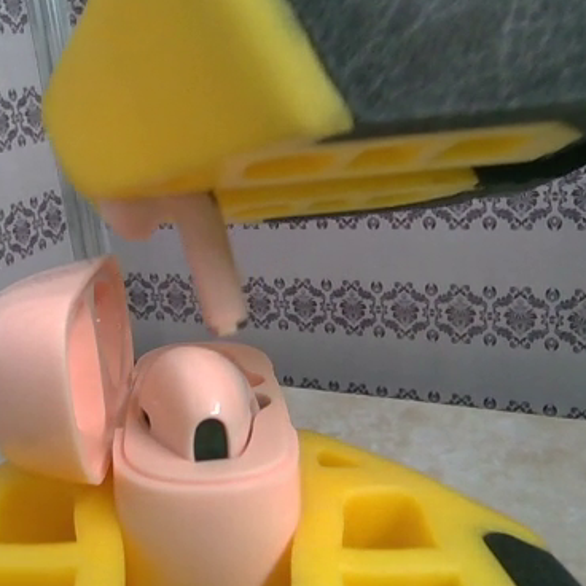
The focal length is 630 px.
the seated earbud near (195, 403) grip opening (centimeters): 1.4
